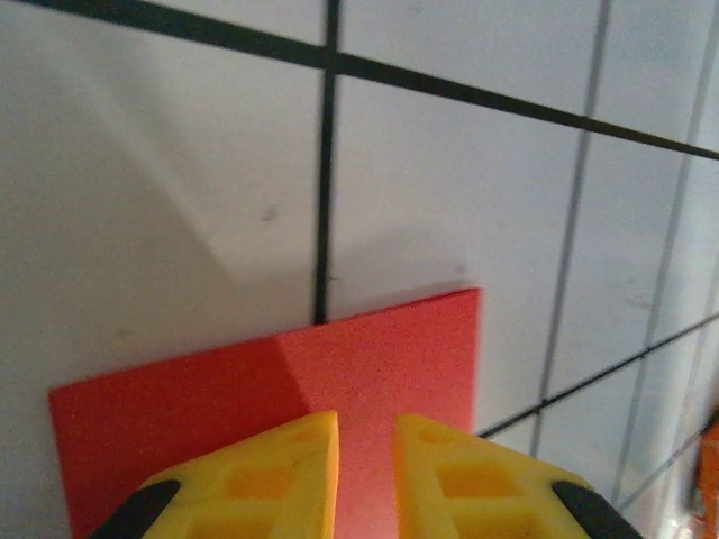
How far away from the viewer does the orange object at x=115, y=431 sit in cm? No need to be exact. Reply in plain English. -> In camera coordinates, the orange object at x=115, y=431 has a depth of 7 centimeters.
